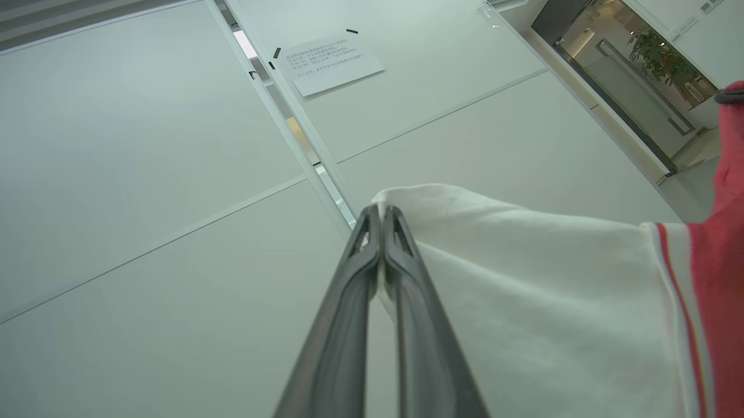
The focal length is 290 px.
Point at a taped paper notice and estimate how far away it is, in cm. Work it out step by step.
Location: (328, 62)
Edges: (284, 76), (368, 49)
Size in the image = sqrt((368 - 284)^2 + (76 - 49)^2) = 88 px
Physical size: about 24.5 cm
Depth = focal length * physical size / size in the image = 290 * 24.5 / 88 = 80.7 cm
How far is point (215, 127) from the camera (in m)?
0.624
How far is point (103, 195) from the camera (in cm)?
54.3
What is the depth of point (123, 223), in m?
0.535
